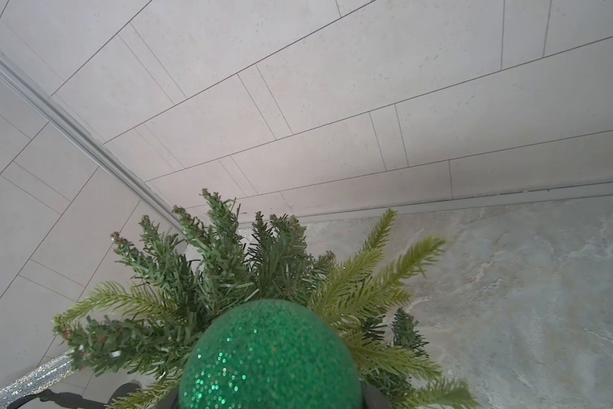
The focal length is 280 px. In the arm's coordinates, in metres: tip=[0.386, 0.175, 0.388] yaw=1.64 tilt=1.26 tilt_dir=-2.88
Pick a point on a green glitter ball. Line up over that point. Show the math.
Green glitter ball: pixel (269, 394)
Where the gripper would land: (270, 399)
Offset right in the picture ~ 0.014 m
Offset up in the picture ~ -0.006 m
Picture right, in the arm's axes = (cos(yaw), sin(yaw)) = (cos(1.64), sin(1.64)) = (-0.069, 0.998)
Picture up, in the arm's axes = (-sin(yaw), cos(yaw)) = (-0.998, -0.069)
Move = offset right * picture right + offset up * picture up = 0.014 * (-0.069, 0.998) + (-0.006) * (-0.998, -0.069) = (0.005, 0.014) m
Goal = tip + move = (0.386, 0.175) + (0.005, 0.014) = (0.391, 0.189) m
Length of the move = sqrt(0.005**2 + 0.014**2) = 0.015 m
Lined up to begin with (within 0.02 m)? 0.015 < 0.02, so yes
